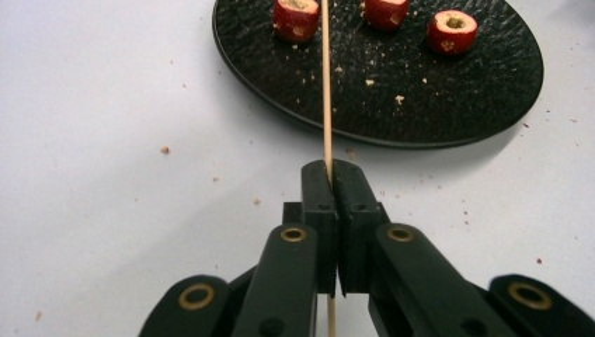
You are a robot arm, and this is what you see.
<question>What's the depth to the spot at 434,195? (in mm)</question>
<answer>Somewhere near 155 mm.</answer>
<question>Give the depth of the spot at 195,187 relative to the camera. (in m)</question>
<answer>I'd say 0.148 m.</answer>
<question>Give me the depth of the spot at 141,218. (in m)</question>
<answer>I'd estimate 0.138 m.</answer>
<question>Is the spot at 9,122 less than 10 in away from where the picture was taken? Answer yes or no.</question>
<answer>yes</answer>
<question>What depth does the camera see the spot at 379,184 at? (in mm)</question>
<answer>That's 156 mm.</answer>
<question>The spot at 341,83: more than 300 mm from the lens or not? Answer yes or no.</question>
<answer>no</answer>
